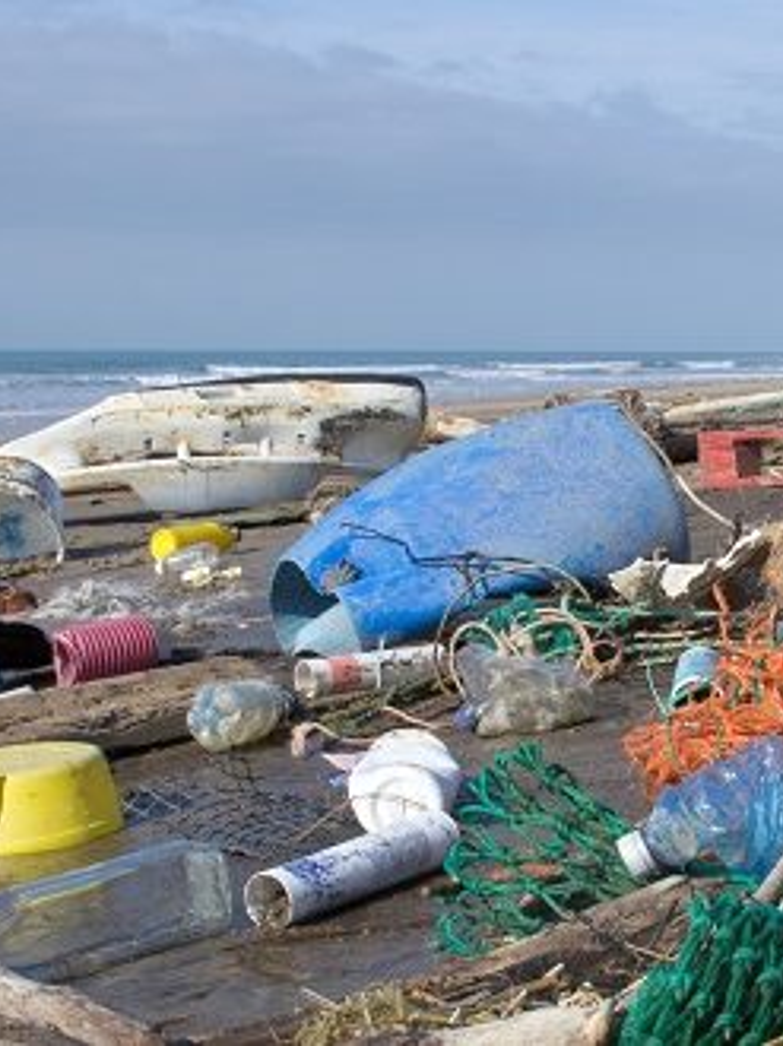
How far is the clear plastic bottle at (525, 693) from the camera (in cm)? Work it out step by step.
Endpoints: (462, 692), (599, 700)
Actual size ~ 35.4 cm
Apparent size = sqrt((599 - 462)**2 + (700 - 692)**2) = 137 px
Focal length ~ 2430 px
Distance from the camera = focal length * actual size / apparent size = 2430 * 35.4 / 137 = 627.9 cm
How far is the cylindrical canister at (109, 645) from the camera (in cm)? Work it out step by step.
Endpoints: (53, 658), (163, 636)
Actual size ~ 32.8 cm
Apparent size = sqrt((163 - 53)**2 + (658 - 636)**2) = 112 px
Distance from the camera = focal length * actual size / apparent size = 2430 * 32.8 / 112 = 711.6 cm
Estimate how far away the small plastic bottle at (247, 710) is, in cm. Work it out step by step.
Endpoints: (186, 726), (294, 697)
Actual size ~ 28.8 cm
Apparent size = sqrt((294 - 186)**2 + (726 - 697)**2) = 112 px
Distance from the camera = focal length * actual size / apparent size = 2430 * 28.8 / 112 = 624.9 cm
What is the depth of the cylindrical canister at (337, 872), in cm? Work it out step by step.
Endpoints: (243, 910), (460, 832)
Actual size ~ 42.6 cm
Apparent size = sqrt((460 - 243)**2 + (910 - 832)**2) = 231 px
Distance from the camera = focal length * actual size / apparent size = 2430 * 42.6 / 231 = 448.1 cm
